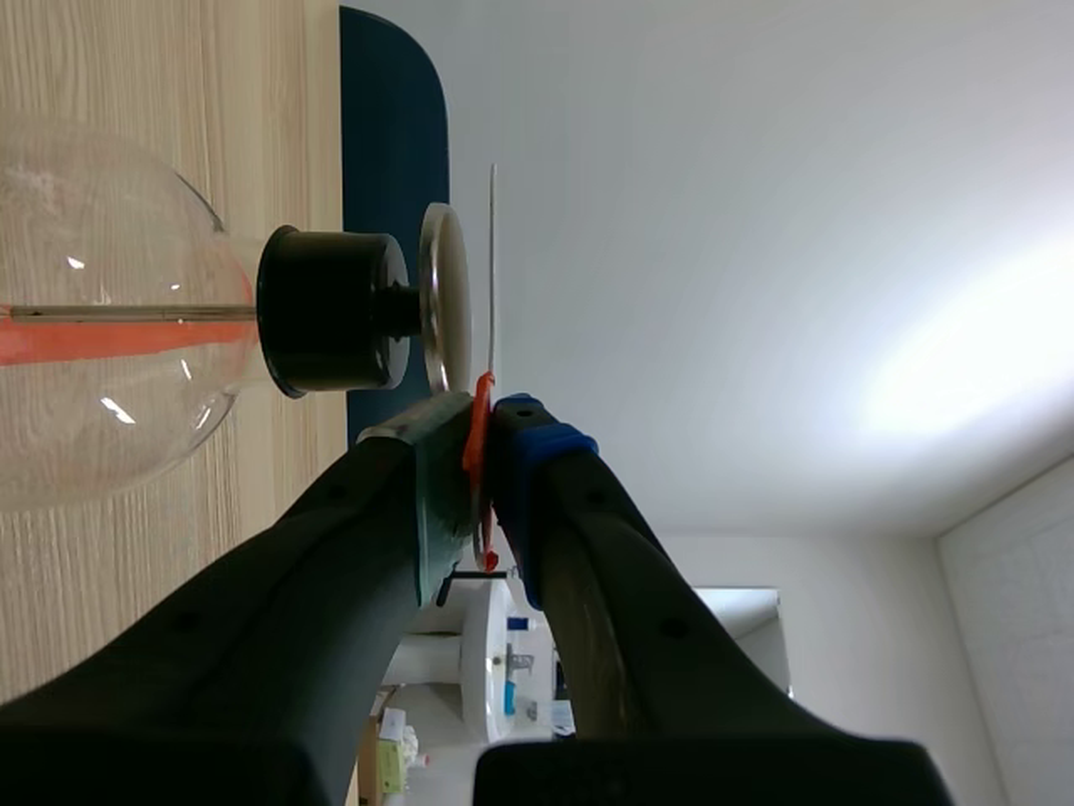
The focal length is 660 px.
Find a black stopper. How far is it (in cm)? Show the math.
Pixel: (338, 306)
Opposite edges: (338, 234), (338, 388)
Apparent size = 388 - 234 = 154 px
True size ~ 3.4 cm
Depth = focal length * true size / apparent size = 660 * 3.4 / 154 = 14.6 cm
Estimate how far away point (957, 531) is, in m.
2.447
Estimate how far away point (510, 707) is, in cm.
235.1
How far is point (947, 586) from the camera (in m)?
2.501
